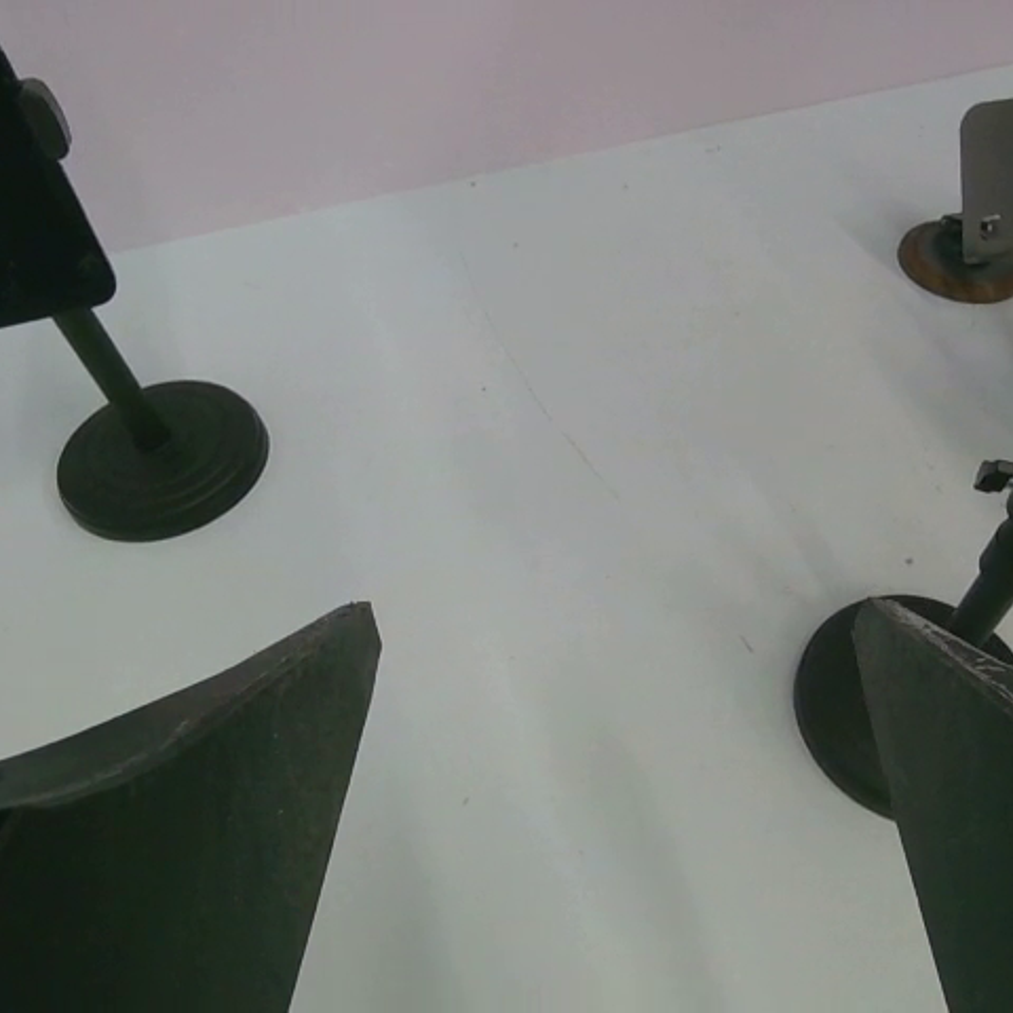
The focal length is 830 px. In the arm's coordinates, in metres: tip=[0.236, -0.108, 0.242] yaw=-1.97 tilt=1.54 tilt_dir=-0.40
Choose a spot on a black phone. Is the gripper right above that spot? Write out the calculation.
Black phone: at (26, 262)
Going straight down, the gripper lands at: (624, 911)
Offset right in the picture ≈ -0.253 m
Offset up in the picture ≈ 0.218 m
Picture right, in the arm's axes = (cos(yaw), sin(yaw)) = (cos(-1.97), sin(-1.97)) = (-0.389, -0.921)
Picture up, in the arm's axes = (-sin(yaw), cos(yaw)) = (0.921, -0.389)
Move = offset right × picture right + offset up × picture up = -0.253 × (-0.389, -0.921) + 0.218 × (0.921, -0.389) = (0.299, 0.148) m
Goal = tip + move = (0.236, -0.108) + (0.299, 0.148) = (0.535, 0.040) m
Length of the move = √(0.299² + 0.148²) = 0.334 m
Lined up (within 0.02 m)? 0.334 ≥ 0.02, so no
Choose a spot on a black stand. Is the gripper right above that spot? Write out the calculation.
Black stand: at (167, 454)
Going straight down, the gripper lands at: (624, 911)
Offset right in the picture ≈ -0.256 m
Offset up in the picture ≈ 0.231 m
Picture right, in the arm's axes = (cos(yaw), sin(yaw)) = (cos(-1.97), sin(-1.97)) = (-0.389, -0.921)
Picture up, in the arm's axes = (-sin(yaw), cos(yaw)) = (0.921, -0.389)
Move = offset right × picture right + offset up × picture up = -0.256 × (-0.389, -0.921) + 0.231 × (0.921, -0.389) = (0.312, 0.146) m
Goal = tip + move = (0.236, -0.108) + (0.312, 0.146) = (0.548, 0.038) m
Length of the move = √(0.312² + 0.146²) = 0.344 m
Lined up (within 0.02 m)? 0.344 ≥ 0.02, so no
